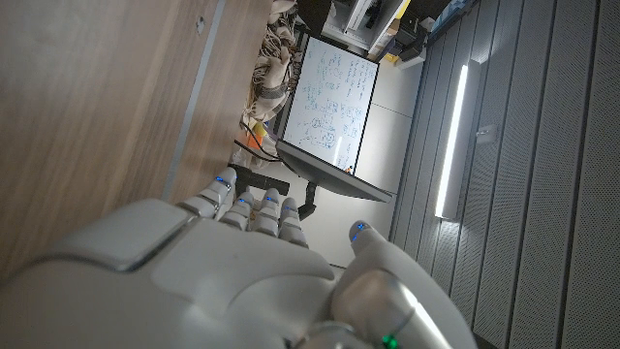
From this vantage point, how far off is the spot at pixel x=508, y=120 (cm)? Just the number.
145.3
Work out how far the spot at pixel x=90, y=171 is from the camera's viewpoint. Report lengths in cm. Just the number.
13.7
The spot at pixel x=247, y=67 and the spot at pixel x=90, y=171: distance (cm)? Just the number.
38.0
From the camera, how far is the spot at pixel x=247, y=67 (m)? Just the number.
0.452
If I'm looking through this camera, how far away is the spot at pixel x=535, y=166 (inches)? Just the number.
48.6
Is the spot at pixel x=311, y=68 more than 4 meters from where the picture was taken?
No.
